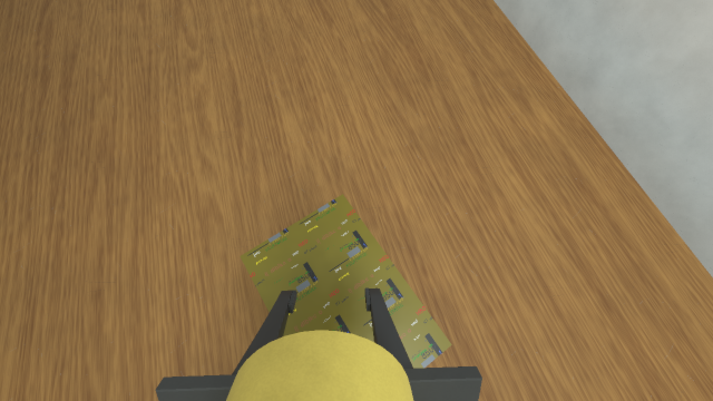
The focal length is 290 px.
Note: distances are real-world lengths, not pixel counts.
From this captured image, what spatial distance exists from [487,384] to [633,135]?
0.459 m

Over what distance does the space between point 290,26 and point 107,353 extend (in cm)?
47.8

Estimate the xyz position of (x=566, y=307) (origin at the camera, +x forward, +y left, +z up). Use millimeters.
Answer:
(293, -215, -110)

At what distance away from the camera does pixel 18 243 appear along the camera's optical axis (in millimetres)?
311

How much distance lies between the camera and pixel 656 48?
0.395 metres

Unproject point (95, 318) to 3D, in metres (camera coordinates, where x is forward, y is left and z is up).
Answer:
(0.283, 0.259, -0.116)

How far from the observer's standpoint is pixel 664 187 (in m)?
0.432

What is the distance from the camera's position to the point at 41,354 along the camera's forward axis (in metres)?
0.270

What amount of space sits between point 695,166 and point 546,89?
0.731ft

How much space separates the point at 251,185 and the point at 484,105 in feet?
1.077

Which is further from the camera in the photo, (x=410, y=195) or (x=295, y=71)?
(x=295, y=71)

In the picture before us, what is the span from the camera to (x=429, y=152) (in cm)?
36.5

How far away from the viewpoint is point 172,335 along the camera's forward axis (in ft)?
0.911

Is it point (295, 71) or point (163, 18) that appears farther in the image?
point (163, 18)

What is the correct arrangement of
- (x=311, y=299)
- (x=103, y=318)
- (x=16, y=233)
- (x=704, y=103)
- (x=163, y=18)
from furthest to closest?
(x=163, y=18), (x=704, y=103), (x=16, y=233), (x=103, y=318), (x=311, y=299)

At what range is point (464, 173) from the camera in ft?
1.160

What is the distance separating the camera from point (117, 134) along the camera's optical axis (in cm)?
36.9
